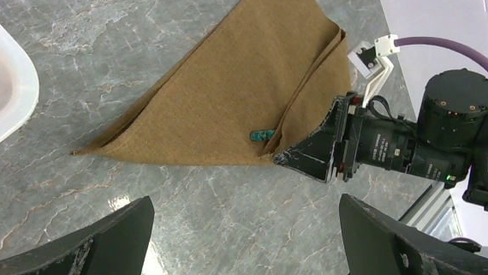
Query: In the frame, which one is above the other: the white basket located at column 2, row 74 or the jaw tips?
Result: the white basket located at column 2, row 74
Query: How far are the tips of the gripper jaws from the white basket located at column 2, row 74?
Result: 18.8 cm
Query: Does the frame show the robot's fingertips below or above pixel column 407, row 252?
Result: above
